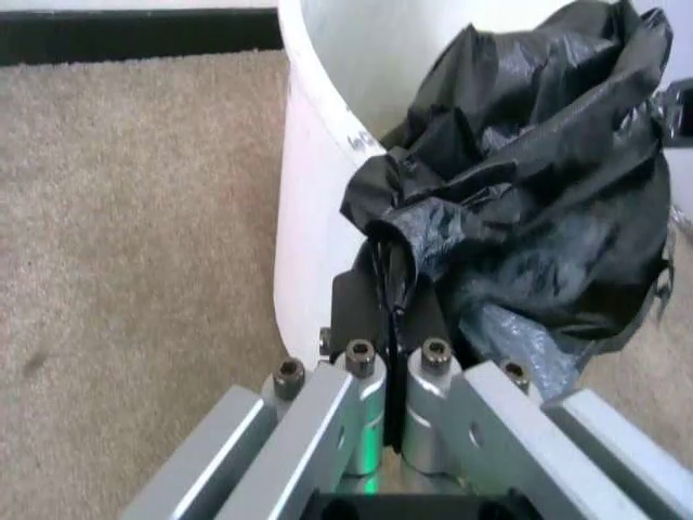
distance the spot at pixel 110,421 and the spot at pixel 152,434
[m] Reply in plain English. About 0.037 meters apart.
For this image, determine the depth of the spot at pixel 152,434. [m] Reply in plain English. Maybe 0.318 meters.
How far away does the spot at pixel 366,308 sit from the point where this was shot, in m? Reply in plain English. Approximately 0.111 meters.
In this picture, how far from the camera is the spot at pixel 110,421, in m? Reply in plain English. Estimated at 0.313 meters.
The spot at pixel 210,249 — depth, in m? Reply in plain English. I'd estimate 0.415 meters.
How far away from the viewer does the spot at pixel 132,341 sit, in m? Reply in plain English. 0.347 meters.
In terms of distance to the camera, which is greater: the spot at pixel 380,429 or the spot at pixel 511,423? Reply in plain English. The spot at pixel 380,429 is deeper.
